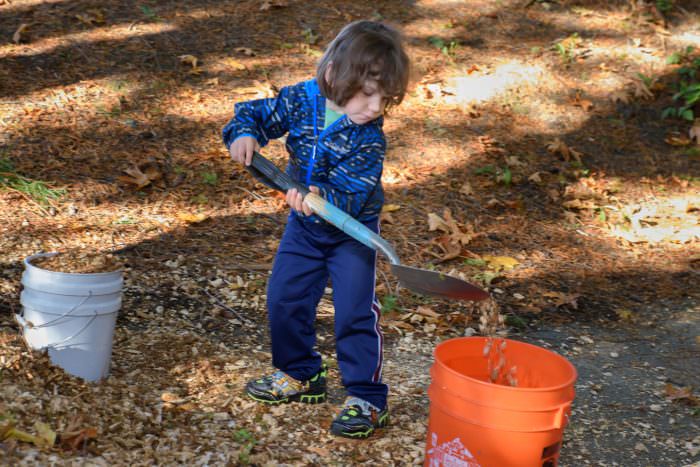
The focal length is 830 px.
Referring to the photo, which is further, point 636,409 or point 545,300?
point 545,300

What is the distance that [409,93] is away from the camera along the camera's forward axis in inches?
274

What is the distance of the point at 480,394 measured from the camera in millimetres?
2689

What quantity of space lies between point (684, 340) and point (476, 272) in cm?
127

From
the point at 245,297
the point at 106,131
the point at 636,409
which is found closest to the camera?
the point at 636,409

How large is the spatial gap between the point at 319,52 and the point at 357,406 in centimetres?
453

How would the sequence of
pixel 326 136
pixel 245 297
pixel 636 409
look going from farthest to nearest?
pixel 245 297 → pixel 636 409 → pixel 326 136

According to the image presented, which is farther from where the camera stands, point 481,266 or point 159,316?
point 481,266

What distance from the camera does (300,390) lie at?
369 centimetres

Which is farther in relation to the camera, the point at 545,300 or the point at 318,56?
the point at 318,56

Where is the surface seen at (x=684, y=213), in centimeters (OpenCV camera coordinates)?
(252, -15, 626)

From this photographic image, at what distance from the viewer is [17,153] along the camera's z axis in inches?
219

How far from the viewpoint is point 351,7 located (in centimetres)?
804

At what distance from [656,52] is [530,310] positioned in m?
3.97

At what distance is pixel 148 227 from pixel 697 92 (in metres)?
4.81

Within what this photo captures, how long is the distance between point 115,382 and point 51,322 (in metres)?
0.38

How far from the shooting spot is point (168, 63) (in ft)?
22.6

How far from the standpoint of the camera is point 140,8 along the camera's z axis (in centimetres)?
759

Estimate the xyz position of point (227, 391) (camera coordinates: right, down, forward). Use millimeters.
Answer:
(-544, 701, 3693)

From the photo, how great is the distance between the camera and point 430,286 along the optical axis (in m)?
3.17

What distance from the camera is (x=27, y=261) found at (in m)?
3.40

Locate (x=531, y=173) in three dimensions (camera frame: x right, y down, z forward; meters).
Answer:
(1.40, -0.46, 6.42)

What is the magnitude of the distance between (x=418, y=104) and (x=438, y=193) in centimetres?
130
